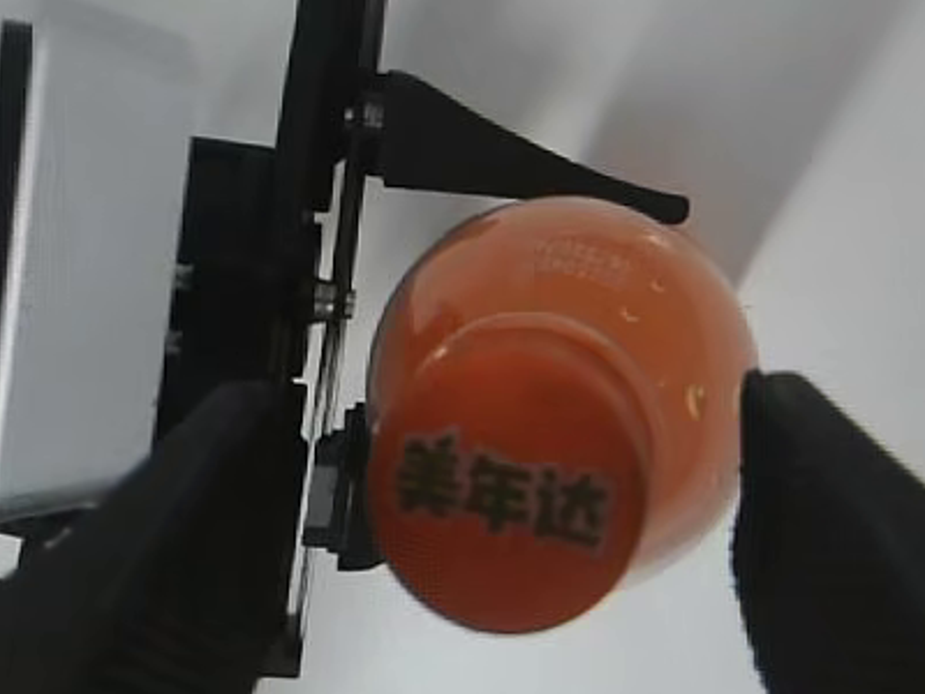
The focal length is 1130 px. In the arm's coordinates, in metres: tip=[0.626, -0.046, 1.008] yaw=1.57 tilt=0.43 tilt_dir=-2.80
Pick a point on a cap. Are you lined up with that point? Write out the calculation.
Cap: pixel (512, 500)
Where the gripper would land: (510, 469)
Error right in the picture ≈ 0.000 m
Error up in the picture ≈ -0.003 m
Picture right, in the arm's axes = (cos(yaw), sin(yaw)) = (cos(1.57), sin(1.57)) = (0.001, 1.000)
Picture up, in the arm's axes = (-sin(yaw), cos(yaw)) = (-1.000, 0.001)
Move = error right * picture right + error up * picture up = 0.000 * (0.001, 1.000) + (-0.003) * (-1.000, 0.001) = (0.003, 0.000) m
New position = tip + move = (0.626, -0.046) + (0.003, 0.000) = (0.629, -0.046) m
Distance to move = sqrt(0.003^2 + 0.000^2) = 0.003 m
Lined up (within 0.02 m)? 0.003 < 0.02, so yes
